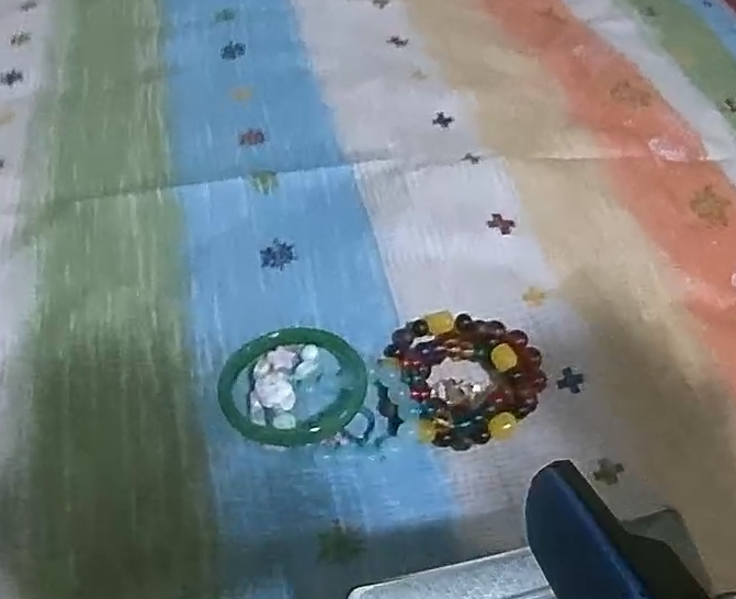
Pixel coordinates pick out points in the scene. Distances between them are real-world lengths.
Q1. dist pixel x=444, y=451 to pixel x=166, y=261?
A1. 0.191 meters.

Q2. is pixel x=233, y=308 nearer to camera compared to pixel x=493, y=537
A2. No.

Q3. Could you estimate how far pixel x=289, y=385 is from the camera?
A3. 0.332 meters.

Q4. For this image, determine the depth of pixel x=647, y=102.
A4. 0.547 meters.

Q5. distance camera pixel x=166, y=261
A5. 0.380 meters.

